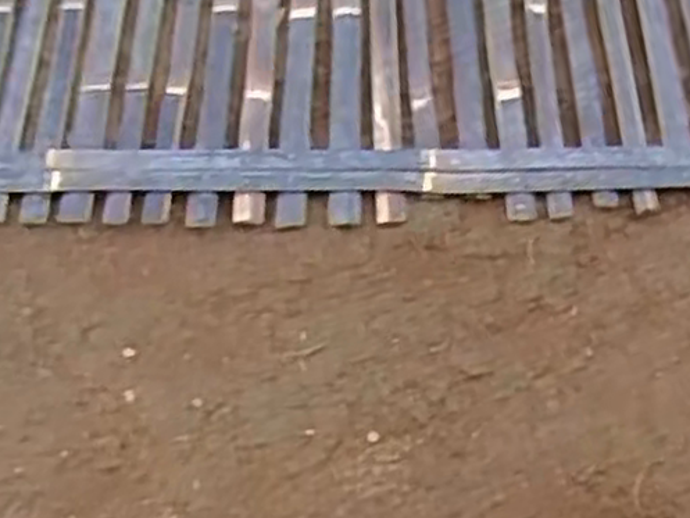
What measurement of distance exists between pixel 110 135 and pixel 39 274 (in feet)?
0.60

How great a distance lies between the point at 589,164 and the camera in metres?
1.21

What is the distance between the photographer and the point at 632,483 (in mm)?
1105

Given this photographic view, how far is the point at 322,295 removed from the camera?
3.874ft

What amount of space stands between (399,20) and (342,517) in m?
0.62

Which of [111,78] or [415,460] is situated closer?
[415,460]

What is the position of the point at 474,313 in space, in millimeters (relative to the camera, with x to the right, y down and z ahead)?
(147, 59, 1162)

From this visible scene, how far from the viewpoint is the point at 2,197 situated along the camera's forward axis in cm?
123.5

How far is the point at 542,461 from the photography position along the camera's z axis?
1116 mm

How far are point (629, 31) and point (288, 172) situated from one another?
481 millimetres

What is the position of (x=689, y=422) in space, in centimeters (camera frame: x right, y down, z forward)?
(37.8, 17.7, 112.4)

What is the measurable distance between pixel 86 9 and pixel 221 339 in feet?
1.63

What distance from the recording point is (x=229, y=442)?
3.712 feet

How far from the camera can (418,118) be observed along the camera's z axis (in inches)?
49.61

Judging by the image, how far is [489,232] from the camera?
1.19 metres

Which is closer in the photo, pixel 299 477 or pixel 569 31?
pixel 299 477

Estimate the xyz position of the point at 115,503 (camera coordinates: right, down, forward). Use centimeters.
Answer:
(-23.3, 24.6, 112.4)

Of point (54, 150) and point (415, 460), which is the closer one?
point (415, 460)

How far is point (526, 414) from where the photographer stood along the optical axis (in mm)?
1131

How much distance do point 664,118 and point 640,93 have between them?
4.5 centimetres

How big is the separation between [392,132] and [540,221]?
21.6cm
